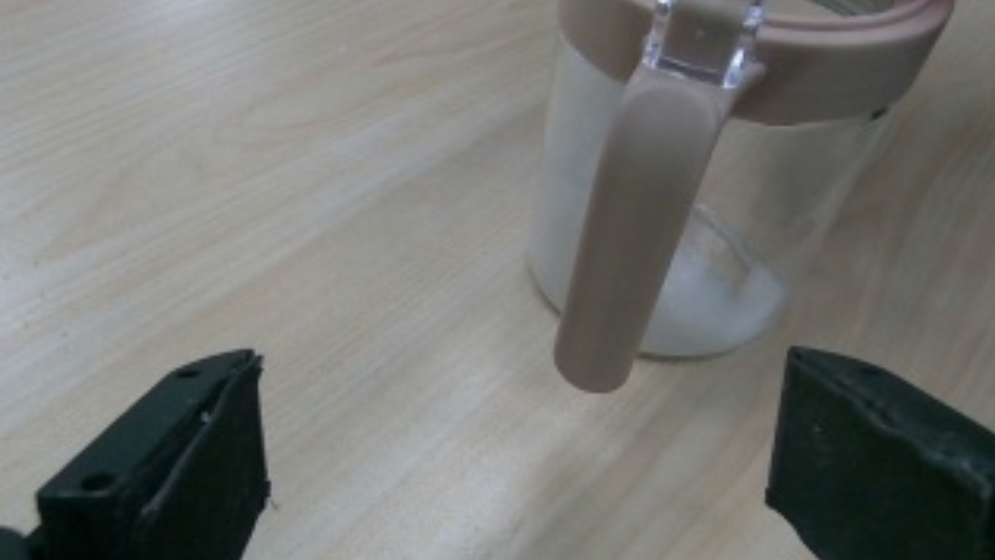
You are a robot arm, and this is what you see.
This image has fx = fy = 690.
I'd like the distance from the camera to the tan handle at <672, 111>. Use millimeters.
111 mm

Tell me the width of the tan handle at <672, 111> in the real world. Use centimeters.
1.6 cm

